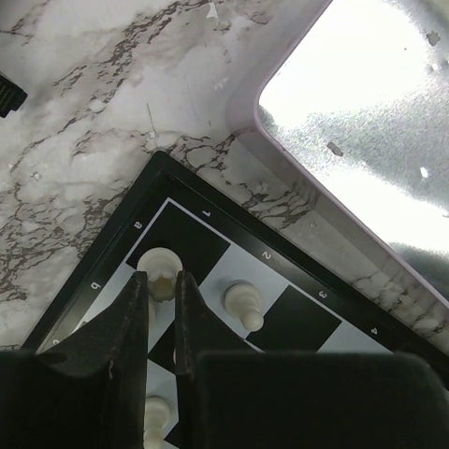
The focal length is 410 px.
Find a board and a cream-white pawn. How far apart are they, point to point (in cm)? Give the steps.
Board: pixel (175, 214), depth ≈ 16.5 cm
Cream-white pawn: pixel (241, 296), depth ≈ 17.0 cm
Offset across the image ≈ 4.4 cm
Depth offset = 17.0 - 16.5 = 0.5 cm
Distance = √(offset across the image² + depth offset²) = √(4.4² + 0.5²) = 4.4 cm
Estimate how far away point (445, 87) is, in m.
0.171
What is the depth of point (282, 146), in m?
0.173
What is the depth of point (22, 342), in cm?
19.3
